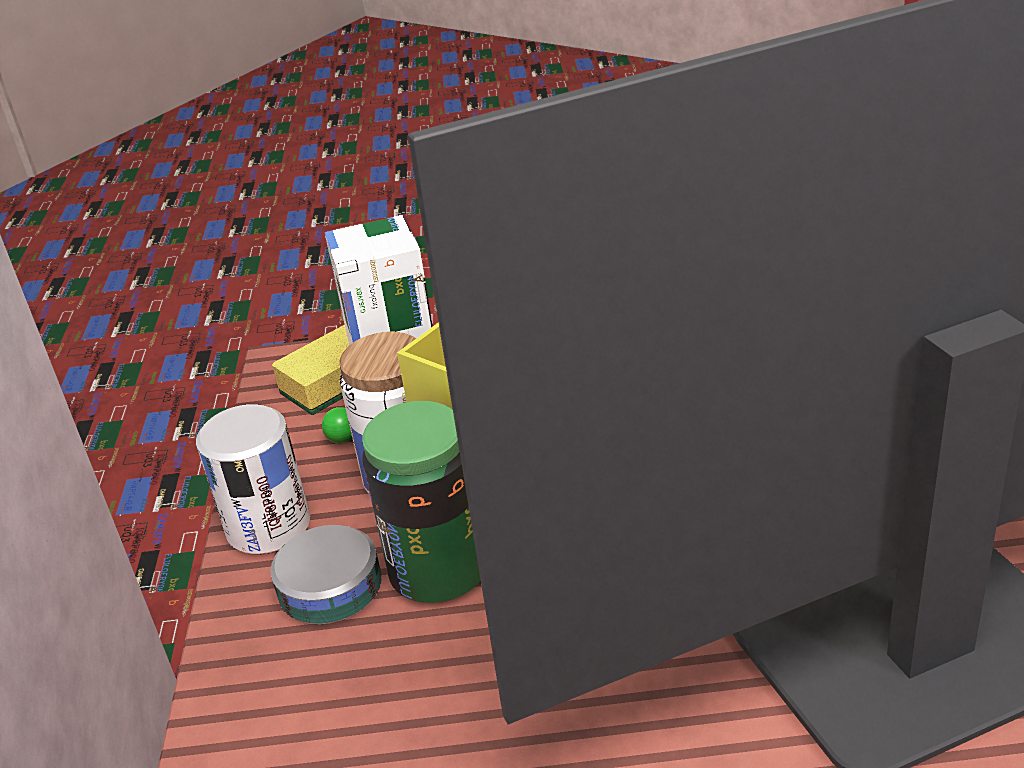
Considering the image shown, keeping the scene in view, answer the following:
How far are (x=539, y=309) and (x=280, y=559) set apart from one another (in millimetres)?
462

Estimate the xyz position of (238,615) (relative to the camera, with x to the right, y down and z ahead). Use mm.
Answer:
(-220, 186, 953)

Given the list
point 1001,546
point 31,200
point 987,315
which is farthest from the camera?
point 31,200

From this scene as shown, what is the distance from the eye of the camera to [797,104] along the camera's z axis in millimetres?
570

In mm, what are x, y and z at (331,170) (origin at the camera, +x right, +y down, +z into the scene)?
(-543, -642, 3569)

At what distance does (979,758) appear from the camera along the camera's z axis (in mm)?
776

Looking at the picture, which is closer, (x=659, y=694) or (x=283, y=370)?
(x=659, y=694)

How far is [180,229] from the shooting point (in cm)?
334.7

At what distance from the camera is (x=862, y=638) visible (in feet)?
2.807

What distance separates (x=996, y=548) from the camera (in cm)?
92.8

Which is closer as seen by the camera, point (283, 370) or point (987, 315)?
point (987, 315)

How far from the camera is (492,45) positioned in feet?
14.166

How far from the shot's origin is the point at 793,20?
3664 millimetres

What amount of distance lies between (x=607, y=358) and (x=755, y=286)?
3.47 inches

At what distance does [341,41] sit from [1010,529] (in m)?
3.994

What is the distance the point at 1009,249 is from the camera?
679 millimetres

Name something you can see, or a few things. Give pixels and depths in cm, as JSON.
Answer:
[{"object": "can", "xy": [253, 478], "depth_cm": 95.9}]

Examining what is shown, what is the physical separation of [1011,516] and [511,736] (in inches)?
14.86
